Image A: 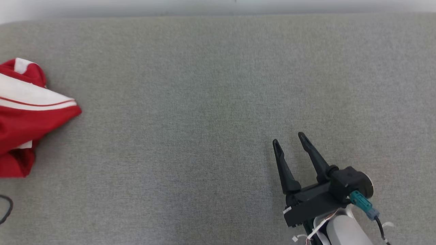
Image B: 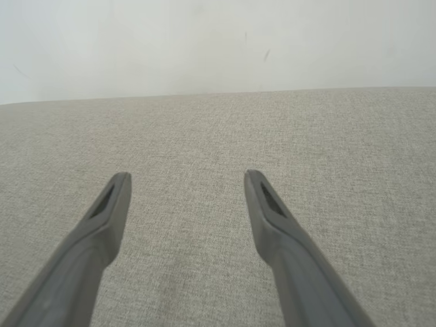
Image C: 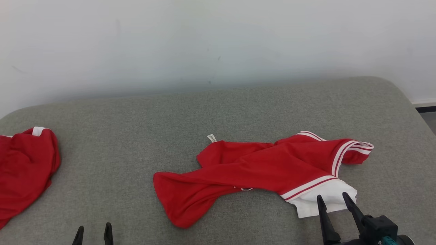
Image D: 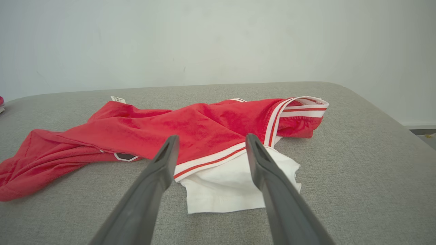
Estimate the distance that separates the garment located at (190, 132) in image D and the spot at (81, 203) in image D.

~15.4 cm

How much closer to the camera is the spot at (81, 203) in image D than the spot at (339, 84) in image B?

28.2 cm

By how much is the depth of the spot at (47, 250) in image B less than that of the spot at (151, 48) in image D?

38.5 cm

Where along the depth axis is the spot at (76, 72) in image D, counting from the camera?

~60.3 cm

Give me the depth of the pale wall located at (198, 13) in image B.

~47.3 cm

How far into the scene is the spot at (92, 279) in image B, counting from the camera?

~7.3 cm

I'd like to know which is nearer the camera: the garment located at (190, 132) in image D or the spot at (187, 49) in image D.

The garment located at (190, 132) in image D

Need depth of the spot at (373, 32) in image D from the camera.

~50.2 cm

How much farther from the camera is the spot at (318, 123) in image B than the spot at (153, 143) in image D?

3.3 cm

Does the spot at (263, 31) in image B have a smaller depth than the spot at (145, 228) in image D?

No

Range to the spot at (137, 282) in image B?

~14.5 cm

